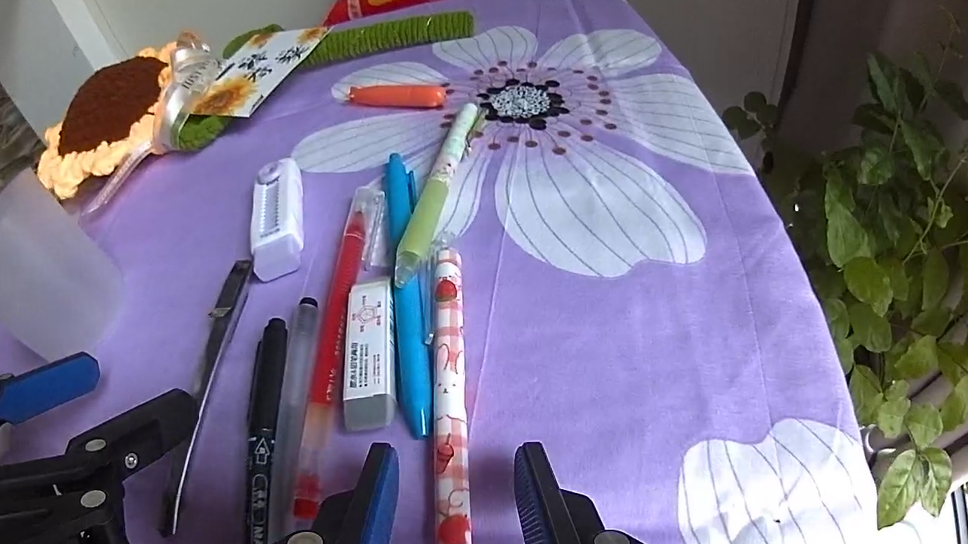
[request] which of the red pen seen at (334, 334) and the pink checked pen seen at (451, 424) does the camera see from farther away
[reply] the red pen
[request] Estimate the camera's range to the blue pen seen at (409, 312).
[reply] 16.1 cm
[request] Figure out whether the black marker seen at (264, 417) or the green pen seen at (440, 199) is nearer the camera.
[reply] the black marker
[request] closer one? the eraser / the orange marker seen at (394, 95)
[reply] the eraser
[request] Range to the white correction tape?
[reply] 19.5 cm
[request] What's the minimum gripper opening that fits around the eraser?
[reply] 1.8 cm
